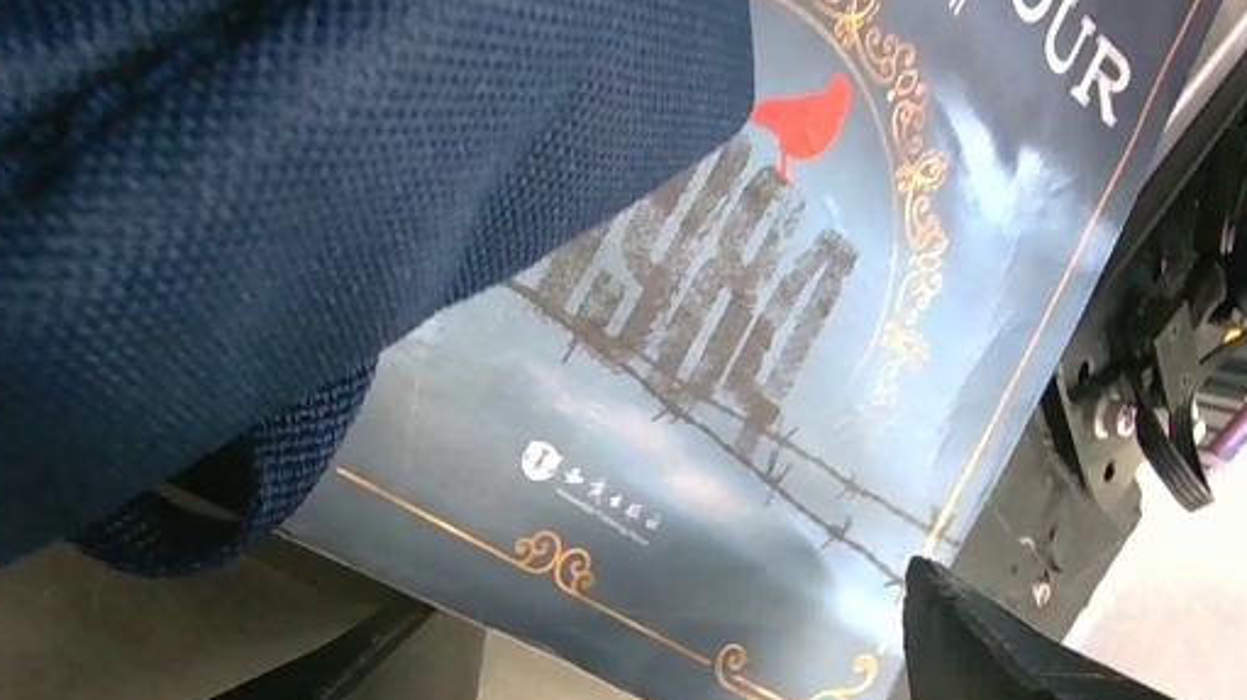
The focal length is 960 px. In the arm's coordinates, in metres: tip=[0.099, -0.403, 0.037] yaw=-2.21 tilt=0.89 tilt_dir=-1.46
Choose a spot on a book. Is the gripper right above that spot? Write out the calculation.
Book: at (672, 457)
Spot straight below the gripper: (687, 587)
Error right in the image ~ -0.006 m
Error up in the image ~ 0.024 m
Image right, in the arm's axes = (cos(yaw), sin(yaw)) = (cos(-2.21), sin(-2.21)) = (-0.597, -0.803)
Image up, in the arm's axes = (-sin(yaw), cos(yaw)) = (0.803, -0.597)
Move = error right * image right + error up * image up = -0.006 * (-0.597, -0.803) + 0.024 * (0.803, -0.597) = (0.023, -0.010) m
Goal = tip + move = (0.099, -0.403) + (0.023, -0.010) = (0.122, -0.413) m
Distance to move = sqrt(0.023**2 + (-0.010)**2) = 0.025 m
Lined up (within 0.02 m)? 0.025 >= 0.02, so no
